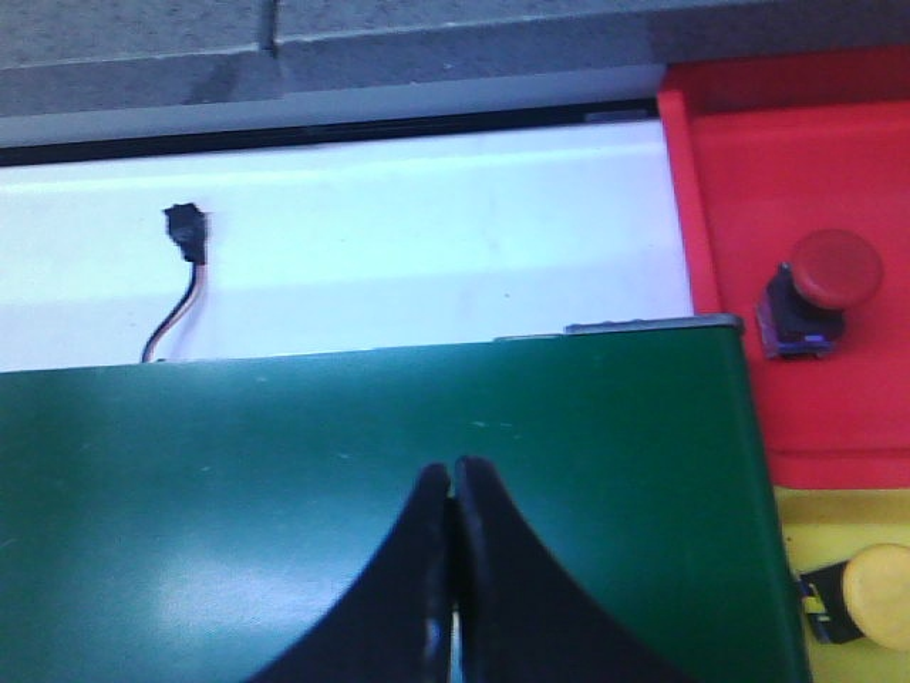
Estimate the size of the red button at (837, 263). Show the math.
True size ≈ 3.6 cm
Endpoints: (830, 308), (843, 230)
Apparent size = √((843 − 830)² + (308 − 230)²) = 79 px
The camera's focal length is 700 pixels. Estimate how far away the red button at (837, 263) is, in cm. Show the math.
Depth = focal length × true size / apparent size = 700 × 3.6 / 79 = 31.9 cm
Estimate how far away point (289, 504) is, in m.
0.302
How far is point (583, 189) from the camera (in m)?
0.426
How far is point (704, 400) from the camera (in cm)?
29.8
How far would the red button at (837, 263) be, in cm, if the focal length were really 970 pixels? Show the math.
Depth = focal length × true size / apparent size = 970 × 3.6 / 79 = 44.2 cm
